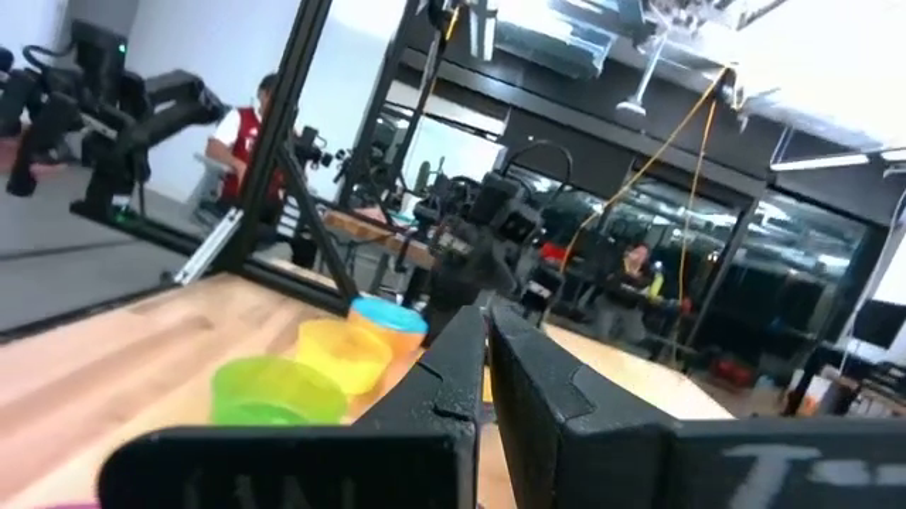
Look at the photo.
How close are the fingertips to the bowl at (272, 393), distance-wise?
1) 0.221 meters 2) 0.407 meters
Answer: 2
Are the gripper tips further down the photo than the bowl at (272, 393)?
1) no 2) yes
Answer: 1
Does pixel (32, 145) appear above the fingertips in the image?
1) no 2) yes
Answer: 2
